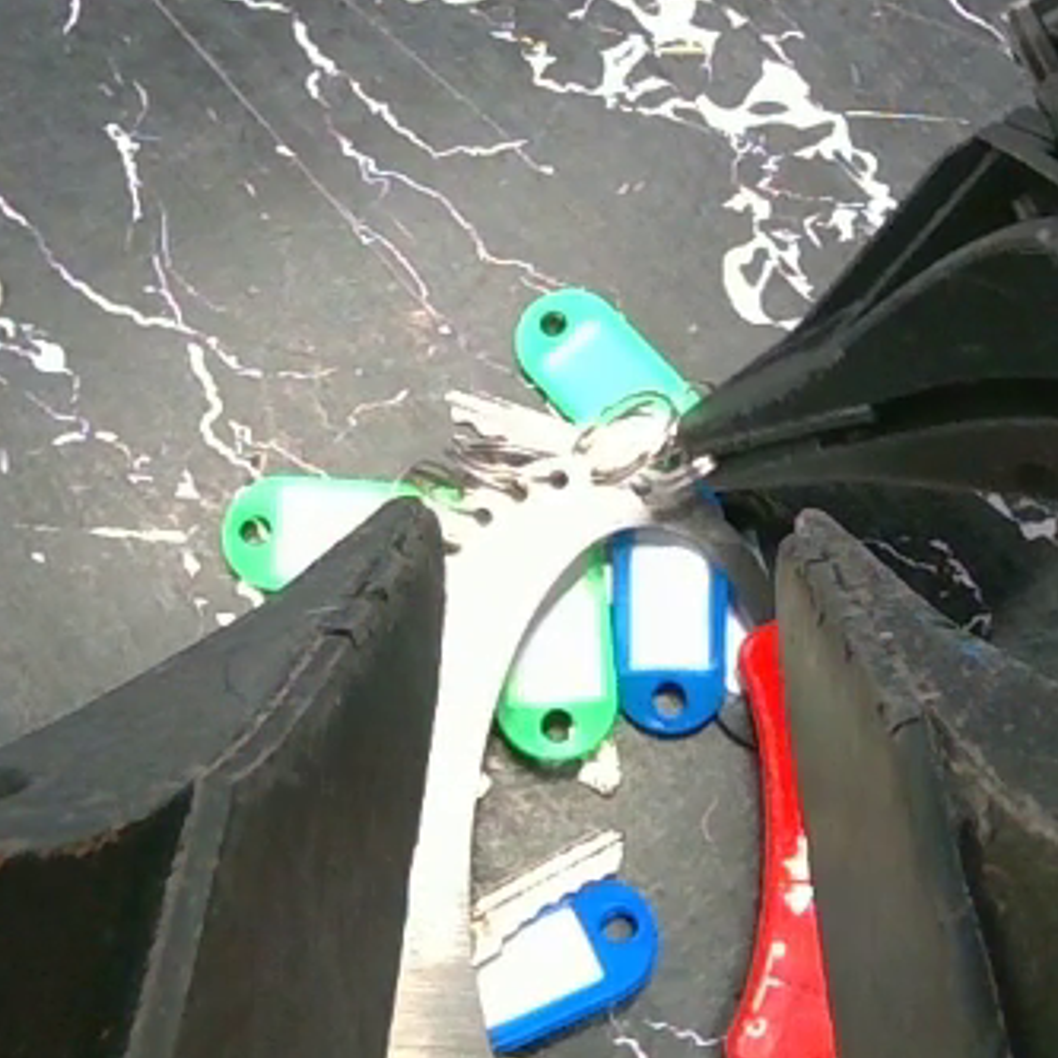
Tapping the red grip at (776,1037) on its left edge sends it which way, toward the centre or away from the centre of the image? Away from the centre.
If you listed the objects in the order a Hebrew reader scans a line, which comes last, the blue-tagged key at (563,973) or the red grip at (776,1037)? The blue-tagged key.
